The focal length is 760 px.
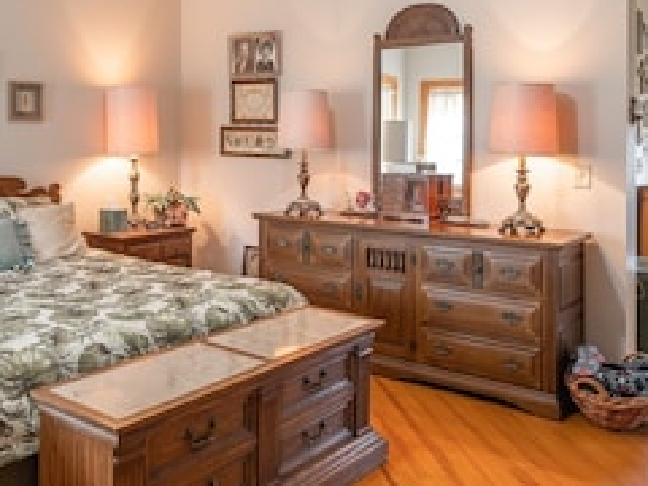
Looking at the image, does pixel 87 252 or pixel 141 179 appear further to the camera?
pixel 141 179

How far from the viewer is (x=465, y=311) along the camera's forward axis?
4024 mm

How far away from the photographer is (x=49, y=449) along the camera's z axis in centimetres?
225

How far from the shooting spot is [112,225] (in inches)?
191

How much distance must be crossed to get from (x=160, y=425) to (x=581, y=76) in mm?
2906

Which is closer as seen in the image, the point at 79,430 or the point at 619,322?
the point at 79,430

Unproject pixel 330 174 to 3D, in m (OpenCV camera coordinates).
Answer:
(0.02, -0.46, 4.96)

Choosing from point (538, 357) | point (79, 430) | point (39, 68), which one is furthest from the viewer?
point (39, 68)

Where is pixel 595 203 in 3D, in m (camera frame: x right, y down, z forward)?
(1.36, -0.23, 4.12)

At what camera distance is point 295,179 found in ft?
16.7

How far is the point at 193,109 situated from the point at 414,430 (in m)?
2.98

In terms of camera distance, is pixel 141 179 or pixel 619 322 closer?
pixel 619 322

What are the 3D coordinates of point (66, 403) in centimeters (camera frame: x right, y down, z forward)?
(-75, 45, 217)

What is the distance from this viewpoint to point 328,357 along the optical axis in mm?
2962

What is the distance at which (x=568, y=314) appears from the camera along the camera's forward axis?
13.1 ft

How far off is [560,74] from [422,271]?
1257 millimetres

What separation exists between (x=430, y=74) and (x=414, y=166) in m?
0.54

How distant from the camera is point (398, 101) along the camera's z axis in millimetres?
4592

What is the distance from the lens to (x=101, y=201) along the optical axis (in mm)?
5113

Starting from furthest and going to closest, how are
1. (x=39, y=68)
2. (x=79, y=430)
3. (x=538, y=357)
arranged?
1. (x=39, y=68)
2. (x=538, y=357)
3. (x=79, y=430)

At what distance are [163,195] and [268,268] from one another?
1206 mm

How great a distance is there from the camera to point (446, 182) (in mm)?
4364

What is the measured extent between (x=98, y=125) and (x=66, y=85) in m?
0.38
